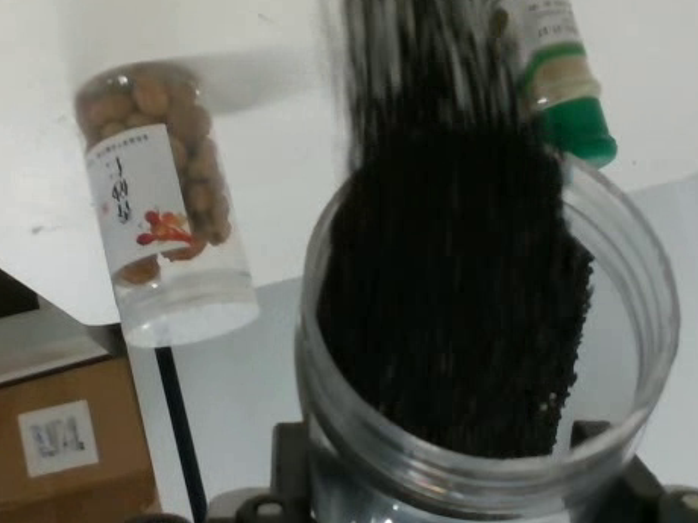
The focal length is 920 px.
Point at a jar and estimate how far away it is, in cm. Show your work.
Position in the image: (173, 247)
Edges: (127, 65), (196, 340)
Span in pixels = sqrt((196 - 127)**2 + (340 - 65)**2) = 284 px
True span ~ 12.9 cm
Distance from the camera = focal length * true span / span in pixels = 920 * 12.9 / 284 = 41.8 cm
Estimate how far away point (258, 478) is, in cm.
112.9
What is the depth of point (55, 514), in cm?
131.6
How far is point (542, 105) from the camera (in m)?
0.384
